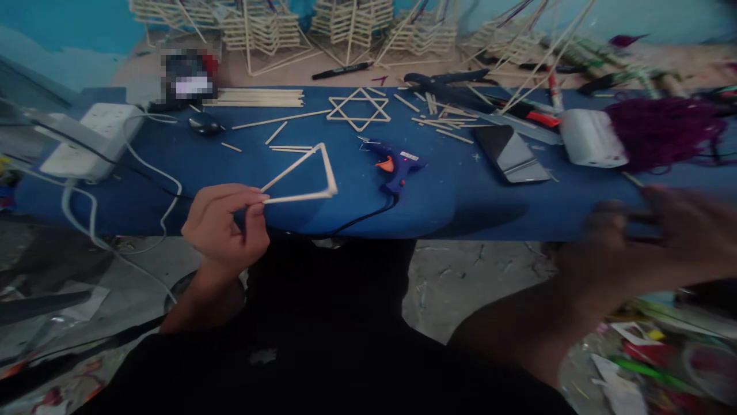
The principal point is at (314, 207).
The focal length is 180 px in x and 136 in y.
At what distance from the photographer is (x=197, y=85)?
38.2 cm

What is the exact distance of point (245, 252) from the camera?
186mm

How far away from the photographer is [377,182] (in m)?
0.295

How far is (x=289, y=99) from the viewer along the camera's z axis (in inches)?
14.43

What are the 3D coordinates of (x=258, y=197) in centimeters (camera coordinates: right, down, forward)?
(-5.3, -1.3, 17.4)

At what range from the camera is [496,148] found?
338 millimetres

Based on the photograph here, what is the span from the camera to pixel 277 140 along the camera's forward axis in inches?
13.04

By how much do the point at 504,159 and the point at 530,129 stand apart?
0.382 ft

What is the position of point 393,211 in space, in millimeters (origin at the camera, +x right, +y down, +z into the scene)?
(123, 8, 291)

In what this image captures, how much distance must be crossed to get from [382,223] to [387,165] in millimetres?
125

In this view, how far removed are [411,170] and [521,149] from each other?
22.8cm

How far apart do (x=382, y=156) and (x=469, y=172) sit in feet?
0.494

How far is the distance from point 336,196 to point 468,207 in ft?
0.694

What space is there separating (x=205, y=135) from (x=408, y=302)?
1.270 metres

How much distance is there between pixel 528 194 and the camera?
0.303m

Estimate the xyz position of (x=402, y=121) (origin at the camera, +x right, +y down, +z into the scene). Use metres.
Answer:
(0.168, -0.216, 0.354)

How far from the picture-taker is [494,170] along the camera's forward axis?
0.320 meters

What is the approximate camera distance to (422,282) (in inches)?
40.80
